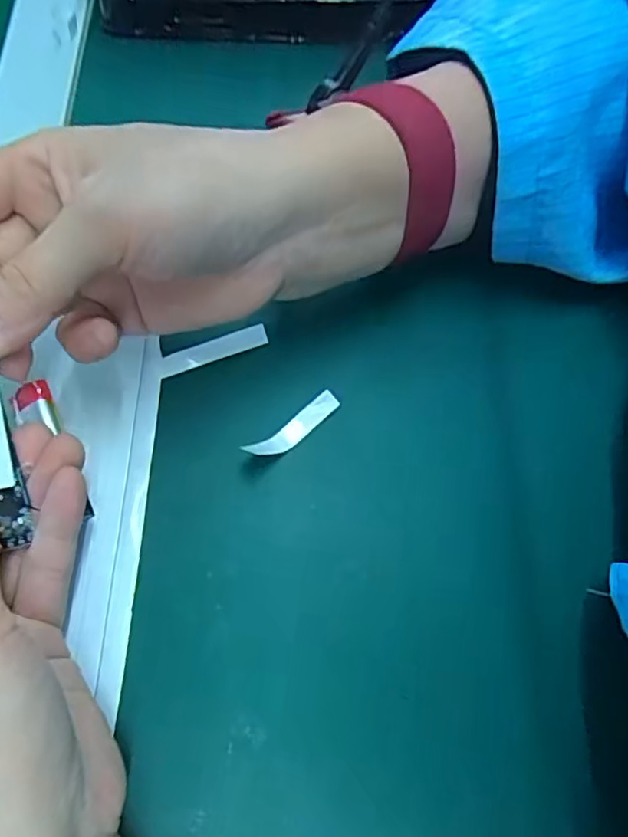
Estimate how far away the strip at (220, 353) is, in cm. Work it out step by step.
Opposite edges: (161, 369), (266, 332)
True size ≈ 4.5 cm
Size in pixels = √((266 - 161)² + (369 - 332)²) = 111 px
Focal length ≈ 600 px
Depth = focal length · true size / size in pixels = 600 · 4.5 / 111 = 24.3 cm
